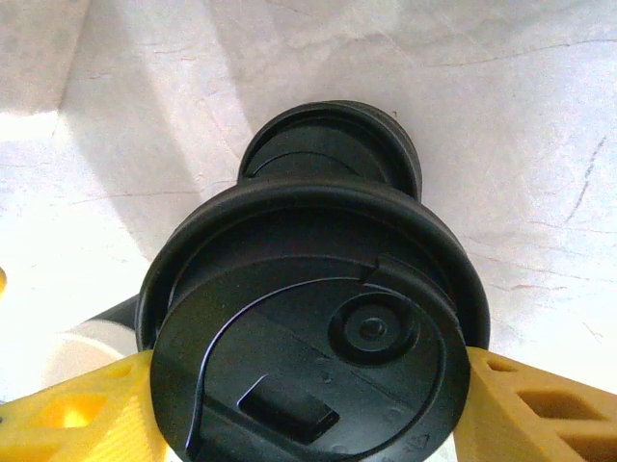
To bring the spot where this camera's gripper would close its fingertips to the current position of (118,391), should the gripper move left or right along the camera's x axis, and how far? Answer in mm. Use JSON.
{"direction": "left", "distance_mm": 37}

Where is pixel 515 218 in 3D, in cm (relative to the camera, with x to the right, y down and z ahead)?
(11.6, -0.8, 20.7)

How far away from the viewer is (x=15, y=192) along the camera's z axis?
30.2cm

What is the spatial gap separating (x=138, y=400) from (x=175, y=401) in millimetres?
12

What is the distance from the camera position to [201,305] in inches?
2.98

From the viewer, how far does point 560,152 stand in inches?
7.55

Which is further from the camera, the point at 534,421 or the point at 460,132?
the point at 460,132

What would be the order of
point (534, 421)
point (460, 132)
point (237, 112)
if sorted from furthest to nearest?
1. point (237, 112)
2. point (460, 132)
3. point (534, 421)

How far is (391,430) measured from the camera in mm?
88

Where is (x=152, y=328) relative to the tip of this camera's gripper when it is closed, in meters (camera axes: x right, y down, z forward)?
(-0.039, -0.011, 0.001)

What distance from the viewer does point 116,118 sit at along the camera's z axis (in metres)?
0.26

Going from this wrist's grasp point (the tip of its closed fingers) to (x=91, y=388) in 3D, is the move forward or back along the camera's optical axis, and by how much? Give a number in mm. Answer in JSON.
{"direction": "back", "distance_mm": 19}

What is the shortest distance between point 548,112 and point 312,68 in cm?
12.4

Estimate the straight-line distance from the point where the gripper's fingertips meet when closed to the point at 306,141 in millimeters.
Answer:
99

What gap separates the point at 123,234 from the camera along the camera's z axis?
28.5 cm

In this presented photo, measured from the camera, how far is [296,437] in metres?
0.09

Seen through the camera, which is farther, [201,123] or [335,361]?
[201,123]

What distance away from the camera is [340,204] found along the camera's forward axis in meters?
0.08

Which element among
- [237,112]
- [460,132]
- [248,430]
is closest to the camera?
[248,430]

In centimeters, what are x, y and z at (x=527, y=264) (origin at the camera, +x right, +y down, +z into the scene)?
(12.7, 1.8, 21.3)

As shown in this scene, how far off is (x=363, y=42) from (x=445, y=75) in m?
0.05

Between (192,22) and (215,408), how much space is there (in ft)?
0.72

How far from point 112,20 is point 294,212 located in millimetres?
233

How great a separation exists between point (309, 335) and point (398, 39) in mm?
176

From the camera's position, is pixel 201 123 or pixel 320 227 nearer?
pixel 320 227

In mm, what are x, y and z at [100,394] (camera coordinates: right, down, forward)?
(-38, 31, 71)

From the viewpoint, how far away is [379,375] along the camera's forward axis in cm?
8.2
